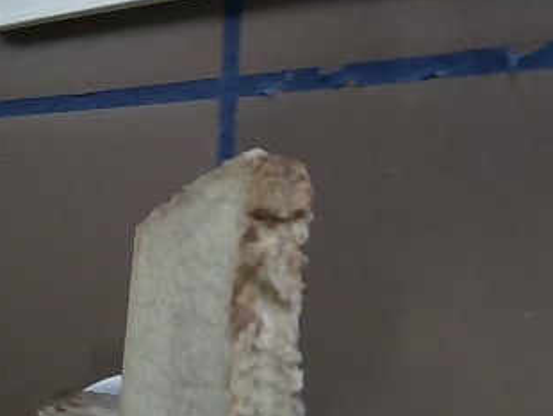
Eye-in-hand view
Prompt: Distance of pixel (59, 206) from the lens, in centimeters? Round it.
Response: 43 cm.

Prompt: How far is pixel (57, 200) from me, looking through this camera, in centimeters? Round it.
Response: 44 cm.

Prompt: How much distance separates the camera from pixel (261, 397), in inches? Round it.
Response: 5 in.

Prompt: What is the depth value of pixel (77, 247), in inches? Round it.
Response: 17 in.

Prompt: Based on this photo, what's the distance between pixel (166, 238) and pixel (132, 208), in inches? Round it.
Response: 10 in.

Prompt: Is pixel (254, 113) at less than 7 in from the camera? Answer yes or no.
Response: No.

